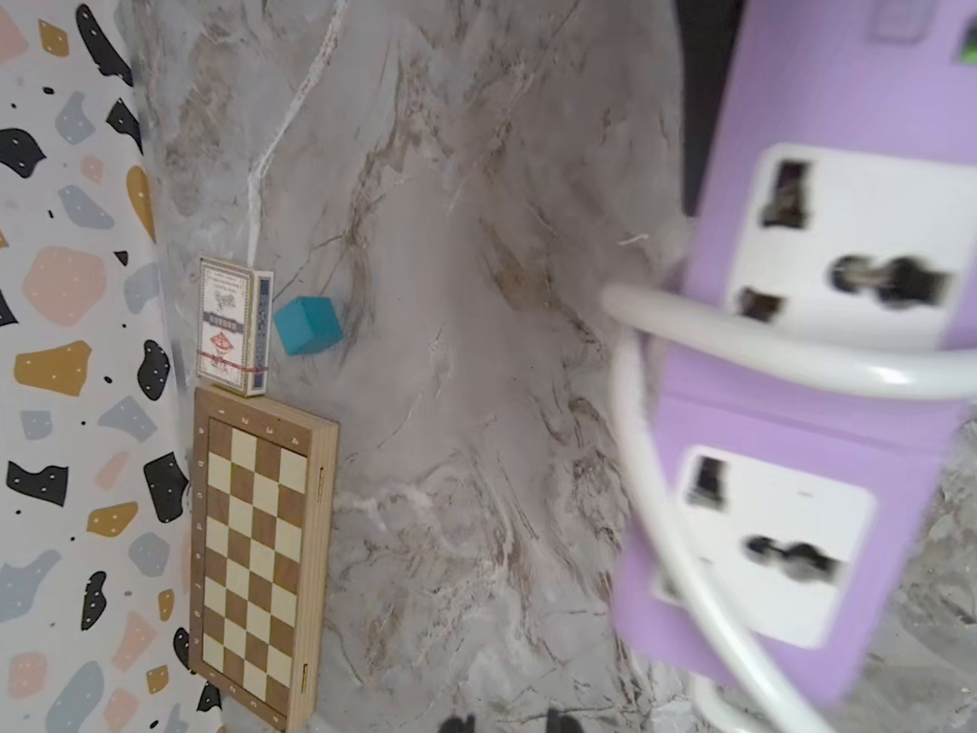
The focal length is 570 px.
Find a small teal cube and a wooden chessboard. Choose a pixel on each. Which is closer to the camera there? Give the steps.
Small teal cube: pixel (308, 325), depth ≈ 38.5 cm
Wooden chessboard: pixel (259, 556), depth ≈ 43.4 cm
Compare the depths: 38.5 < 43.4
Closer: small teal cube
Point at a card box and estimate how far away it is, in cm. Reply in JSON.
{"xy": [234, 325], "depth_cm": 42.8}
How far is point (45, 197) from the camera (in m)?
0.443
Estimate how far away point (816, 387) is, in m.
0.096
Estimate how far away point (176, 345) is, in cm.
50.4
